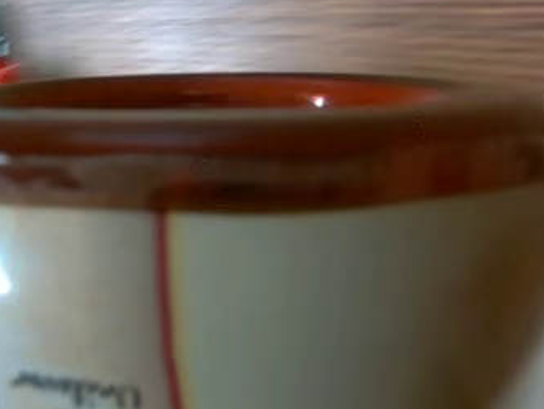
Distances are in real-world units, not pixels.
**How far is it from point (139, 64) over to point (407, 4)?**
Around 63 mm.

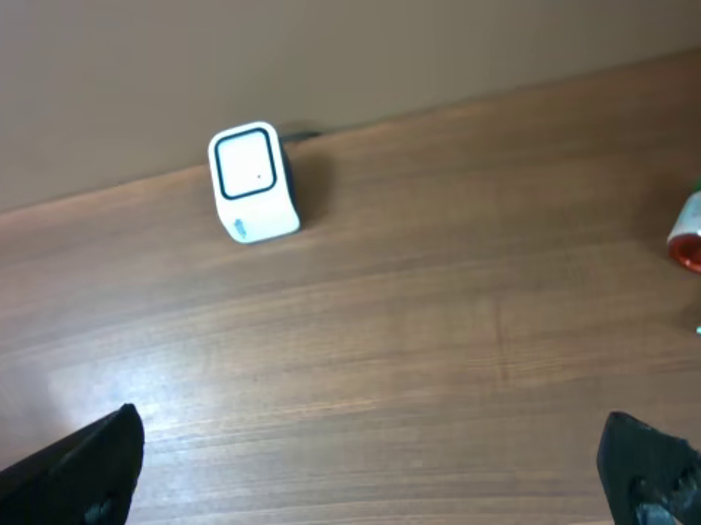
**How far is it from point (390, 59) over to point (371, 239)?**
Around 219 mm.

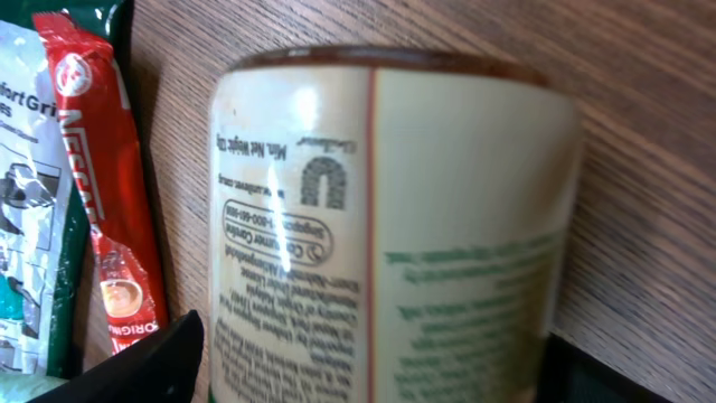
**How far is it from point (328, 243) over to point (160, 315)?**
Around 129 mm.

